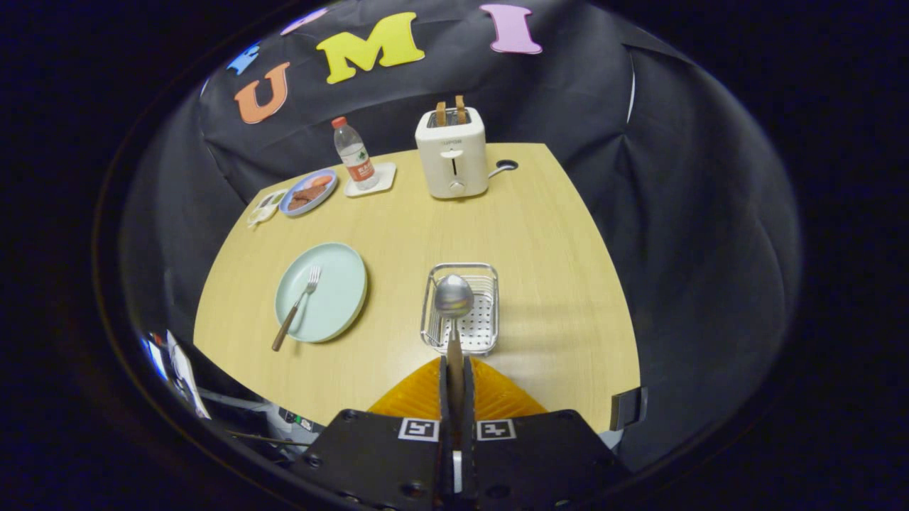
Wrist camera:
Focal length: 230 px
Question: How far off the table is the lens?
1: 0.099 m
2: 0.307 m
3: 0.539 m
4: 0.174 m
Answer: 2

